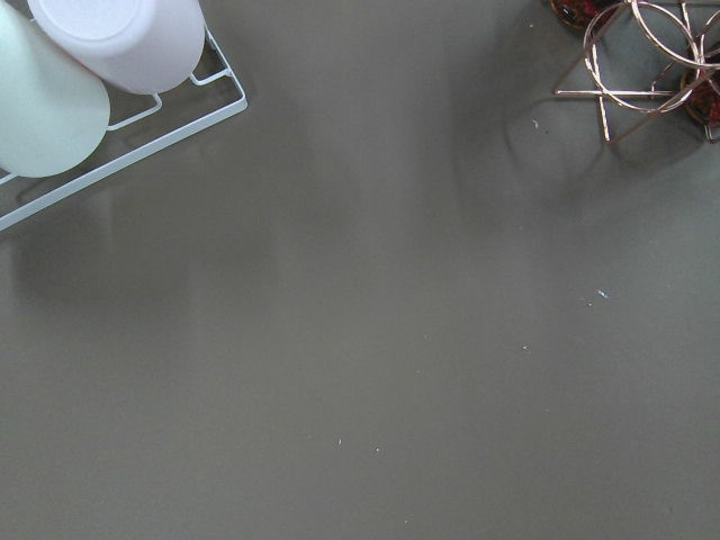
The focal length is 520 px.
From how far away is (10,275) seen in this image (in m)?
0.37

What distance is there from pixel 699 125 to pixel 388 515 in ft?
1.30

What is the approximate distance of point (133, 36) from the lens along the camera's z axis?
0.25 metres

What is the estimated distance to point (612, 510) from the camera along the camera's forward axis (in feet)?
1.23

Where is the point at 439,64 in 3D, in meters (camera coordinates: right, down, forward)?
(0.064, -0.167, 0.419)

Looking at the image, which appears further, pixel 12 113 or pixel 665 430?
pixel 665 430

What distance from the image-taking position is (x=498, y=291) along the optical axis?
393 mm

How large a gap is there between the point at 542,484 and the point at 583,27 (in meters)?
0.36

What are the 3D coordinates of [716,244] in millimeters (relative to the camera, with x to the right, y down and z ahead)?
(283, -22, 414)

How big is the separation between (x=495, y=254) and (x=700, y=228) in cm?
17.0

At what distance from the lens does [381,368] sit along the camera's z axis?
1.238ft

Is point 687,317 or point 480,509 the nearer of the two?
point 480,509

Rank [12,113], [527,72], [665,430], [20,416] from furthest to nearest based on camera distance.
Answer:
[527,72] → [665,430] → [20,416] → [12,113]

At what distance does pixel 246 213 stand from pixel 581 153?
0.27 m

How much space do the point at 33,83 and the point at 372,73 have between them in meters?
0.24

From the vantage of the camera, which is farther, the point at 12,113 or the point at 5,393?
the point at 5,393

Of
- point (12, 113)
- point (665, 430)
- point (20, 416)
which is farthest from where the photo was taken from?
point (665, 430)

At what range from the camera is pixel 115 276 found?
1.223 feet

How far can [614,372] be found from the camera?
0.39 metres

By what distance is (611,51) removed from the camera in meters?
0.43

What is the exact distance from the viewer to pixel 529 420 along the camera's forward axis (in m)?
0.38

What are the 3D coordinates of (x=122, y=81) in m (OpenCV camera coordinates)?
(-0.134, -0.107, 0.293)

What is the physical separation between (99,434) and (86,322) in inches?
3.07
